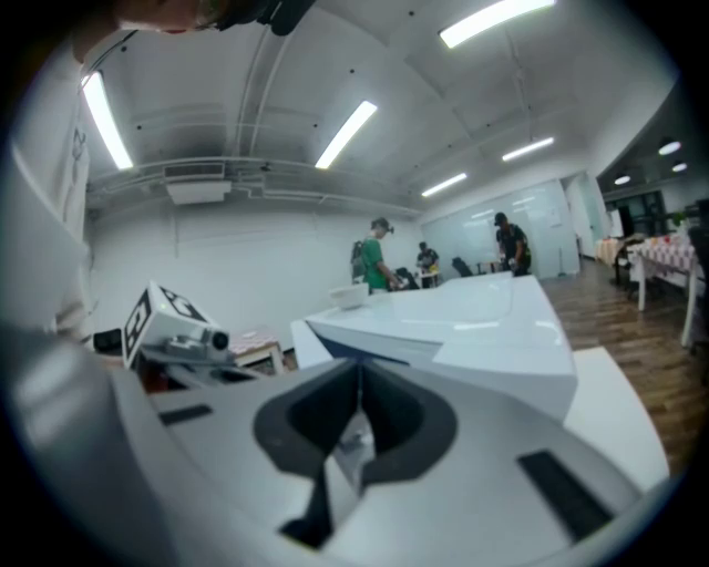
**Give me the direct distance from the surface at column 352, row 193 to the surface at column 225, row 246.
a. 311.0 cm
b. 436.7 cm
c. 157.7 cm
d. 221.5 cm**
a. 311.0 cm

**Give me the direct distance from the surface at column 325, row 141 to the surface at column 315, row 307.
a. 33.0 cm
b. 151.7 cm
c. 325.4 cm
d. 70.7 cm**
c. 325.4 cm

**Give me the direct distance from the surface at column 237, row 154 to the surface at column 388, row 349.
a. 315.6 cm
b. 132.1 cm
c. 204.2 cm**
a. 315.6 cm

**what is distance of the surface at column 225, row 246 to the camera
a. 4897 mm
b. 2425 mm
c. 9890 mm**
b. 2425 mm

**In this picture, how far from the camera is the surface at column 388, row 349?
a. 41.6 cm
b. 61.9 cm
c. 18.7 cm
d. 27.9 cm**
c. 18.7 cm

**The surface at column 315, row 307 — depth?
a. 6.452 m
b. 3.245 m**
b. 3.245 m

